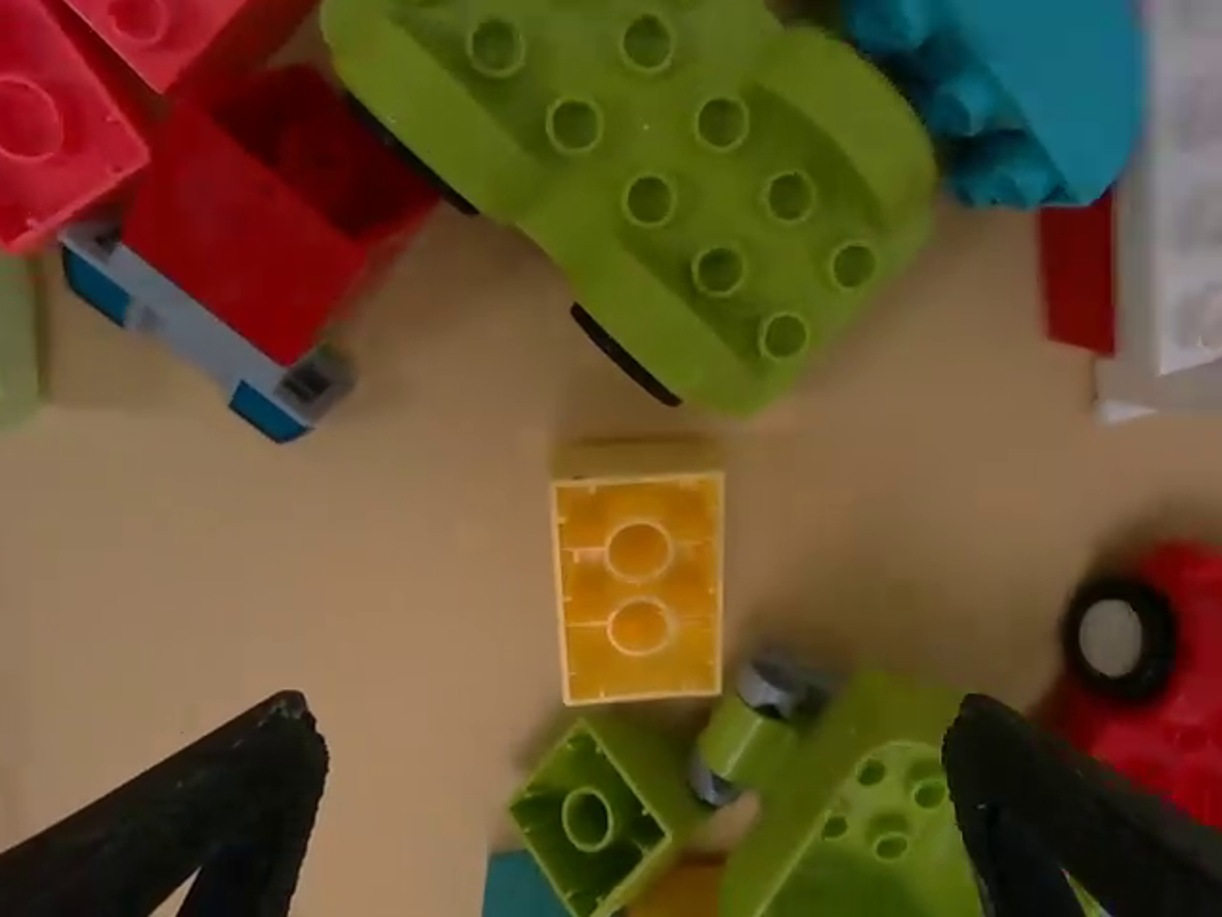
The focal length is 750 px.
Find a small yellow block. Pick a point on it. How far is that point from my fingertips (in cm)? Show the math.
Where the fingertips would meet: at (631, 736), depth ≈ 9.5 cm
Small yellow block: at (642, 593), depth ≈ 14.7 cm
Forward = object depth - fingertip depth = 14.7 - 9.5 = 5.2 cm
Right of the fingertips ≈ 0.2 cm
Down from the fingertips ≈ -0.9 cm
Straight-line distance = sqrt(forward^2 + right^2 + down^2) = sqrt(5.2^2 + 0.2^2 + (-0.9)^2) = 5.3 cm
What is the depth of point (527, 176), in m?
0.119
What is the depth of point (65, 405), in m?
0.149
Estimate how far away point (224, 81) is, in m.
0.123
